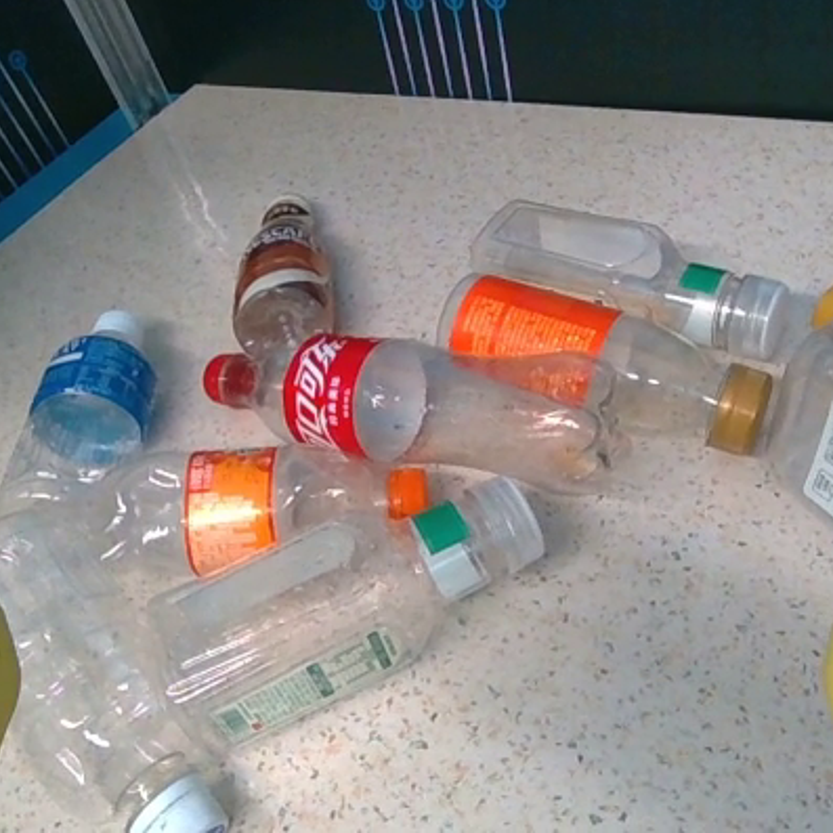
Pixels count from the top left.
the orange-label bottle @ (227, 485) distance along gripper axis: 23.7 cm
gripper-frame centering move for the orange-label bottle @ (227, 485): left: 8.4 cm and down: 15.4 cm
